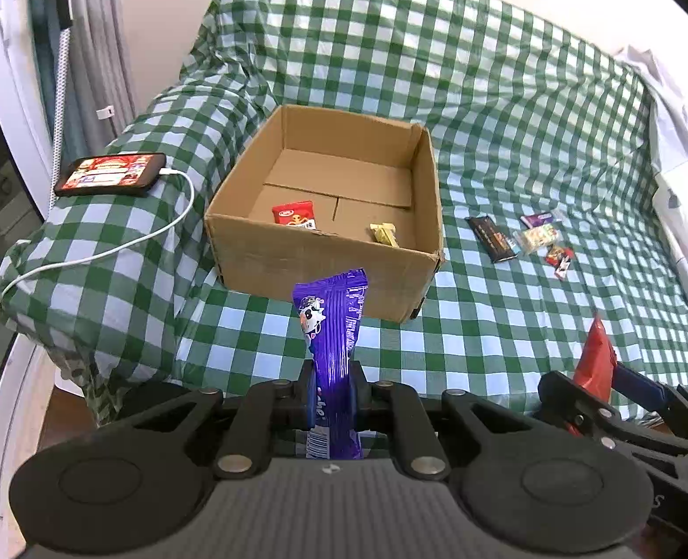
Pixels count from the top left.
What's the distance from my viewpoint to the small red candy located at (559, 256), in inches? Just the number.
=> 23.0
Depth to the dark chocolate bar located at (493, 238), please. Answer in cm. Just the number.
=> 56.9
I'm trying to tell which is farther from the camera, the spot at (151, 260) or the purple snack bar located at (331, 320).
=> spot at (151, 260)
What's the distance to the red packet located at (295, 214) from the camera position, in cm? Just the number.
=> 50.8
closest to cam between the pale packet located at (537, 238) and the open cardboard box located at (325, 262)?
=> open cardboard box
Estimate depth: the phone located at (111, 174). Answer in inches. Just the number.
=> 13.0
